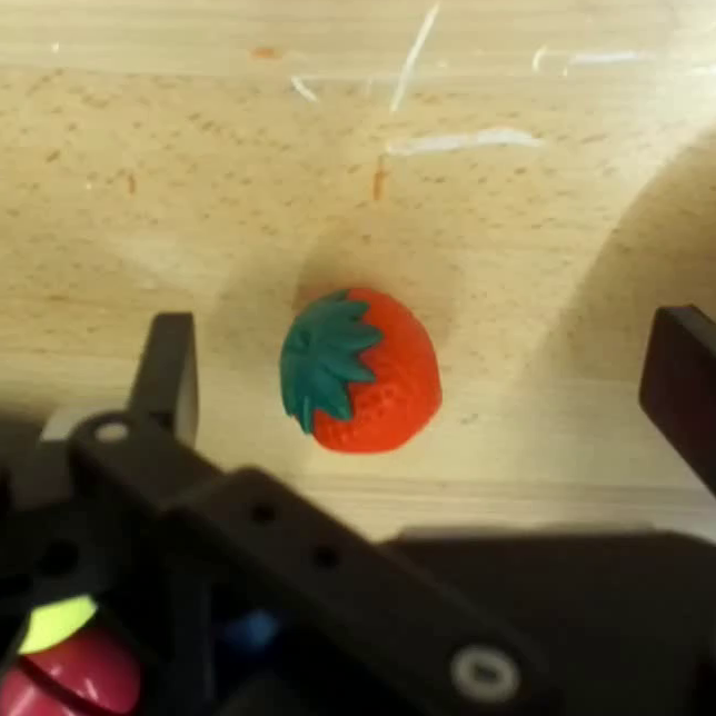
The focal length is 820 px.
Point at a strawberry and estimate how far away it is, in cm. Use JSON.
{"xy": [361, 391], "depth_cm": 20.3}
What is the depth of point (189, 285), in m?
0.235
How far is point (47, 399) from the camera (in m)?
0.255
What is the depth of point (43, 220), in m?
0.225
